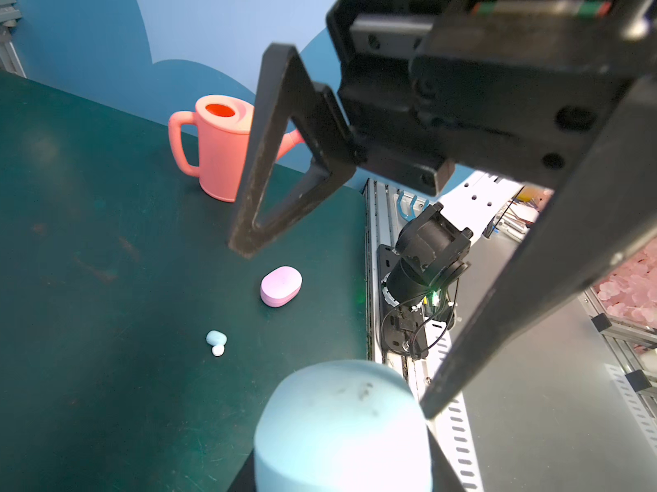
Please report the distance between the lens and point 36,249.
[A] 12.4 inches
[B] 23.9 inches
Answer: [A]
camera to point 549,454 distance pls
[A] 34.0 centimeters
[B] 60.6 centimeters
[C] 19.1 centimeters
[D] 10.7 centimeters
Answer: [A]
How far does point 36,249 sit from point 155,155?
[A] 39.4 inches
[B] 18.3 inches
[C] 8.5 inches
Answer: [C]
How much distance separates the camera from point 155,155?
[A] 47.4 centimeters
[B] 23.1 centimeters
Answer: [A]
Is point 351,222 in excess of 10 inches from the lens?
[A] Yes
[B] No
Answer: [A]
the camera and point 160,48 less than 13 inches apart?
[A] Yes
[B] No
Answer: [B]
